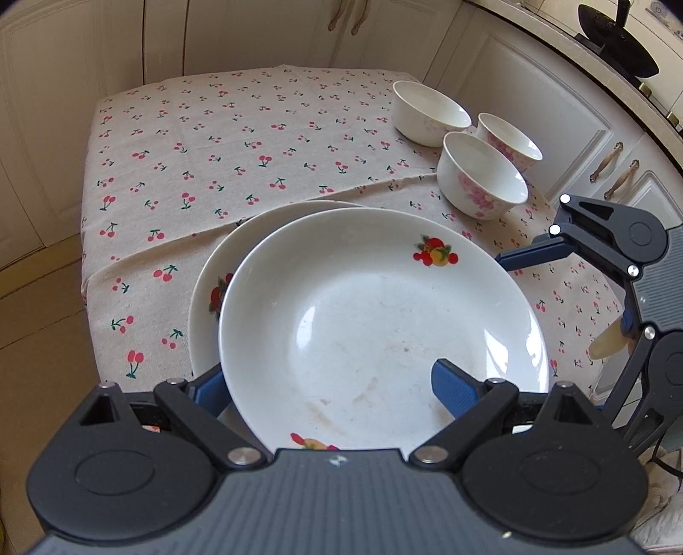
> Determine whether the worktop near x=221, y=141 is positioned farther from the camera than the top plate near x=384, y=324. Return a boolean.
True
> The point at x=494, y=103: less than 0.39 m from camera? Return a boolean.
False
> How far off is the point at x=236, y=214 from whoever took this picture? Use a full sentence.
From the lens, the point at x=236, y=214 is about 0.239 m away.
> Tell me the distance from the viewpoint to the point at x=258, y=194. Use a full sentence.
The point at x=258, y=194 lies at roughly 0.256 m from the camera.
